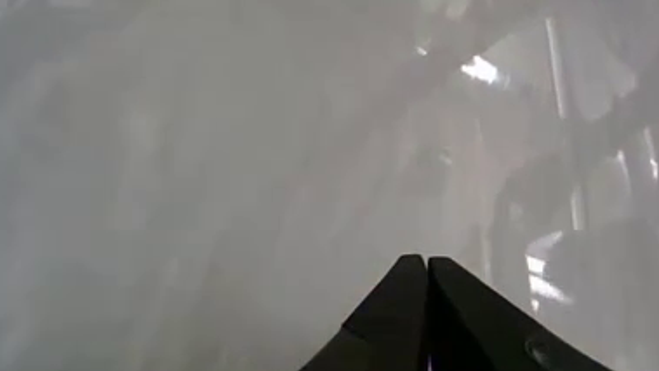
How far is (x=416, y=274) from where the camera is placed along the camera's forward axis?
0.10m

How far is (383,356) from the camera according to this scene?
0.07 meters

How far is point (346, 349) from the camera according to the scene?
69 millimetres

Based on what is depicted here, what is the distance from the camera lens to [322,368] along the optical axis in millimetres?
65
